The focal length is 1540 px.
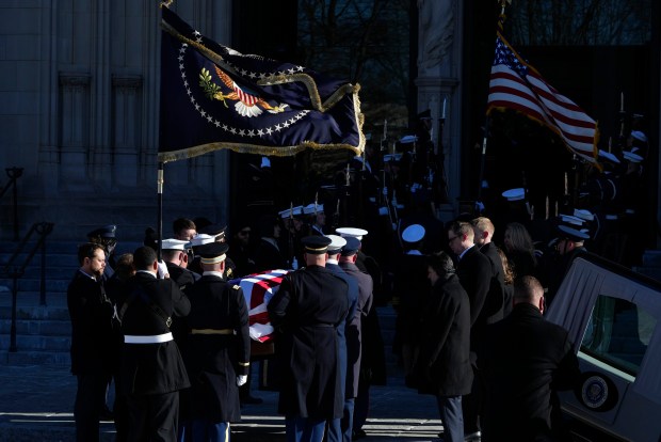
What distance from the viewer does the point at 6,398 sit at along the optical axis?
1466cm

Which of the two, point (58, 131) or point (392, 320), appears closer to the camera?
point (392, 320)

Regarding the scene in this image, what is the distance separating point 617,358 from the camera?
33.2 ft

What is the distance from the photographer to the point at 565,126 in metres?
16.7

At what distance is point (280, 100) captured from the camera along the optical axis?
1318 centimetres

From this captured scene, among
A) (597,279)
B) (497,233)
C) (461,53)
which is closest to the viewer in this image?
(597,279)

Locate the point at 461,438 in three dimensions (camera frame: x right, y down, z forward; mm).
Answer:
(1007, 1673, 11844)

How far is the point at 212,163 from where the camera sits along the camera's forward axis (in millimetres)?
21391

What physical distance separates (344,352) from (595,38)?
11.8m

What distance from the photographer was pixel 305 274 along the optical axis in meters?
11.7

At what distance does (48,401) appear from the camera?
47.7ft

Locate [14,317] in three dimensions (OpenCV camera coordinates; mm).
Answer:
(-3515, 1073, 17078)

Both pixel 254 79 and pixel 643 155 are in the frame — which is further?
pixel 643 155

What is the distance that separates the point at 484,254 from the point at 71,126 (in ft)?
32.9

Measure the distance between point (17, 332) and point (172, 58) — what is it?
5.94 metres

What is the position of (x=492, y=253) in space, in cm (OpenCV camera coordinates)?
(135, 27, 1286)

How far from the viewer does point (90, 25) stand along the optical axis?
21250 millimetres

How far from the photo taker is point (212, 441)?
37.8 feet

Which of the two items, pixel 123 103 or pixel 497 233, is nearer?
pixel 497 233

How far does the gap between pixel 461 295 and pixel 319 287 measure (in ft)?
3.61

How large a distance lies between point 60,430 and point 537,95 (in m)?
6.72

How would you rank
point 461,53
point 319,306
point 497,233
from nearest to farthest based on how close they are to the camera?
point 319,306, point 497,233, point 461,53

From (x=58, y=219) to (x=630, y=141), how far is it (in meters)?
7.81
